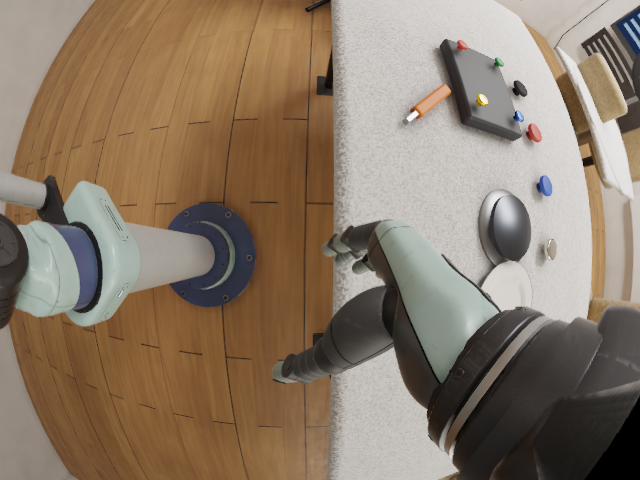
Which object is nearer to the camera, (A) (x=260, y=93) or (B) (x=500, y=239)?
(B) (x=500, y=239)

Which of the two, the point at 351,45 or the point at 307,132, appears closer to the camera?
the point at 351,45

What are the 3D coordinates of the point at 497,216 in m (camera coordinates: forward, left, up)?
(0.333, -0.299, 0.040)

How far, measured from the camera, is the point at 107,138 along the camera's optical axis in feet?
3.322

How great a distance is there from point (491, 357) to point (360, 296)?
0.205 feet

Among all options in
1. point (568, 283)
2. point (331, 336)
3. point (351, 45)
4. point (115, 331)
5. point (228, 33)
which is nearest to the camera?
point (331, 336)

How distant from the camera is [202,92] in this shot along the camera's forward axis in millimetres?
1087

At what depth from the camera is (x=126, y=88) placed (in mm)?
1033

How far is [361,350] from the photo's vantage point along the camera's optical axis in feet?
0.318

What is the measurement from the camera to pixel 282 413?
41.42 inches

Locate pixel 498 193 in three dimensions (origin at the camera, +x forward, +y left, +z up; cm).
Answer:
(35.5, -32.6, 8.5)

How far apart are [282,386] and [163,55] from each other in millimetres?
2173

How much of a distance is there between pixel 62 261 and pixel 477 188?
667 millimetres

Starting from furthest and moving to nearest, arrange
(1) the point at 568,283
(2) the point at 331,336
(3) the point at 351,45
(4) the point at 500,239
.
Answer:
1. (1) the point at 568,283
2. (3) the point at 351,45
3. (4) the point at 500,239
4. (2) the point at 331,336

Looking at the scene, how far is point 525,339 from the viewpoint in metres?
0.045

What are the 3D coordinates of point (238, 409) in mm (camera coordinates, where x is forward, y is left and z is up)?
(1029, 435, -905)

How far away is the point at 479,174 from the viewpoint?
364mm

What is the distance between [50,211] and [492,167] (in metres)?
0.870

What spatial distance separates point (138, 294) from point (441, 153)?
1395mm

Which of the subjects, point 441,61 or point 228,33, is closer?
point 441,61

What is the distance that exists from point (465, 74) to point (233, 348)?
1312 mm

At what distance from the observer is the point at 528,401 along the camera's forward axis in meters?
0.030

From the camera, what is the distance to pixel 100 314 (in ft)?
0.973
